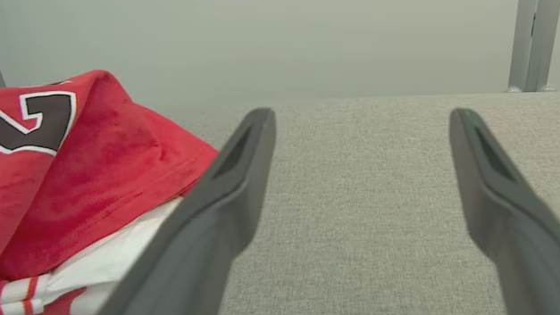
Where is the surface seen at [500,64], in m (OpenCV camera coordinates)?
(0.397, -0.165, 0.730)

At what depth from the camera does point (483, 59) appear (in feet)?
2.390

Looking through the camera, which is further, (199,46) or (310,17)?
(199,46)

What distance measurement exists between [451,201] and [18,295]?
26.4cm

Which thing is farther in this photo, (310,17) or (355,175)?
(310,17)

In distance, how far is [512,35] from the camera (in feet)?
2.289

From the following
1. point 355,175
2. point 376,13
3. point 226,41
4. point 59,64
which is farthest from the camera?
point 59,64

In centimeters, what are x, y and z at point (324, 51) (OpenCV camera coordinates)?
(8.0, -19.0, 76.4)

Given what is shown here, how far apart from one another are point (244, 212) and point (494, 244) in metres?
0.047

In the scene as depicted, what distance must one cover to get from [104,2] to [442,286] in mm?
738

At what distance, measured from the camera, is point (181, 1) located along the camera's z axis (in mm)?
752

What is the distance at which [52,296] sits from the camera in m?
0.248

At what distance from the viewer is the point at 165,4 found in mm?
758

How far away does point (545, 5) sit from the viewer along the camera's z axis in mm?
665

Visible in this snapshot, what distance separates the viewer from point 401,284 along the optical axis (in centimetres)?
26.2

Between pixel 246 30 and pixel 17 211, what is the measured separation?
58.5 centimetres

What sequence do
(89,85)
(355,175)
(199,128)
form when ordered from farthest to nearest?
1. (199,128)
2. (355,175)
3. (89,85)

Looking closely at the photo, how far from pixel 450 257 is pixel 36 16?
0.819m

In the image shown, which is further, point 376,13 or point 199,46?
point 199,46

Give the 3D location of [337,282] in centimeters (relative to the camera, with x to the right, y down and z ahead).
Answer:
(3.5, 7.5, 27.2)

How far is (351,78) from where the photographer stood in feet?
2.579

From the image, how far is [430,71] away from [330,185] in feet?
1.642

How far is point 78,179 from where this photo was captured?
0.297m
